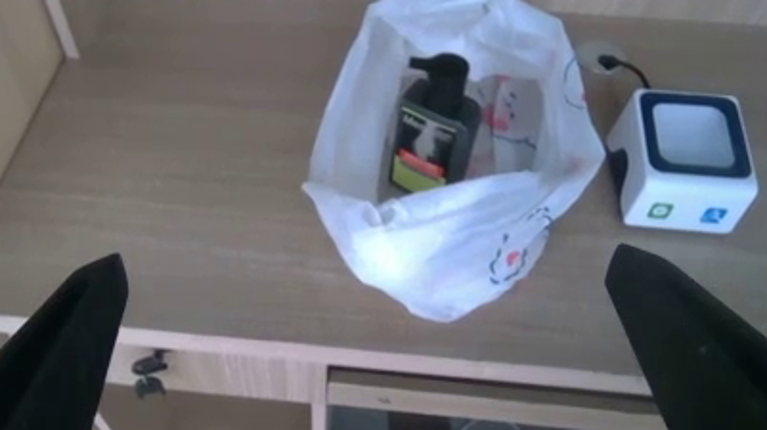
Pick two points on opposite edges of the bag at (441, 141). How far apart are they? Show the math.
Real span ≈ 22.0 cm
Edge pixels: (335, 82), (564, 210)
Span in pixels = √((564 − 335)² + (210 − 82)²) = 262 px
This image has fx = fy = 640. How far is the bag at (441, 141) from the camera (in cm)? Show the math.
Depth = focal length × real span ÷ span in pixels = 640 × 22.0 ÷ 262 = 53.7 cm
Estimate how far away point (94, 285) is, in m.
0.114
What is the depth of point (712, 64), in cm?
69.0
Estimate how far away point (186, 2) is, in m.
0.746
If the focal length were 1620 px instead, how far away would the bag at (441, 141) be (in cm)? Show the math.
Depth = focal length × real span ÷ span in pixels = 1620 × 22.0 ÷ 262 = 136.0 cm
